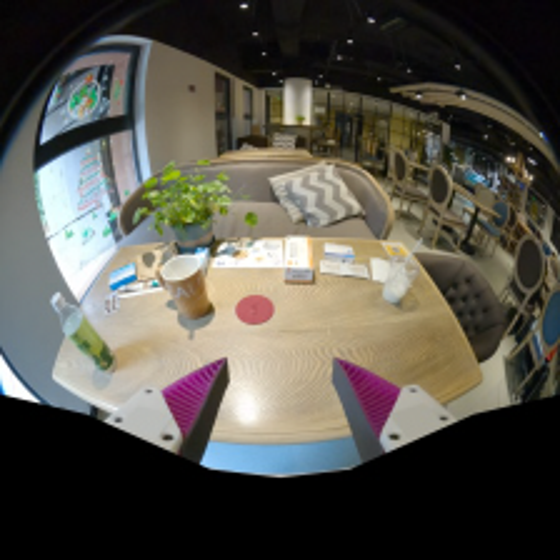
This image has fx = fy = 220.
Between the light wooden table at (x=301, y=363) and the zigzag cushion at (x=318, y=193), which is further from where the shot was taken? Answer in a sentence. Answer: In terms of distance to the camera, between the zigzag cushion at (x=318, y=193) and the light wooden table at (x=301, y=363) the larger belongs to the zigzag cushion.
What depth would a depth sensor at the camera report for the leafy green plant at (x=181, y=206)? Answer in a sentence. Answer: Measured from the camera, the leafy green plant at (x=181, y=206) is 54.7 centimeters away.
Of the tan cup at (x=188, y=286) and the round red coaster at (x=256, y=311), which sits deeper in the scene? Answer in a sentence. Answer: For the tan cup at (x=188, y=286) versus the round red coaster at (x=256, y=311), the deeper object is the round red coaster.
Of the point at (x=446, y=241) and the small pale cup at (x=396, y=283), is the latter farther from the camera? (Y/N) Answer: N
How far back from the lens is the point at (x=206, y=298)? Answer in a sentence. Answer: Measured from the camera, the point at (x=206, y=298) is 47.2 centimeters away.
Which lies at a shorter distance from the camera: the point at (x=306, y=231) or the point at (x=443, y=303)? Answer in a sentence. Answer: Between the point at (x=306, y=231) and the point at (x=443, y=303), the one that comes first in depth is the point at (x=443, y=303).
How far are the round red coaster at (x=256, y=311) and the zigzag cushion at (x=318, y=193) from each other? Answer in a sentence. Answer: The estimated distance from the zigzag cushion at (x=318, y=193) to the round red coaster at (x=256, y=311) is 102.8 centimeters.
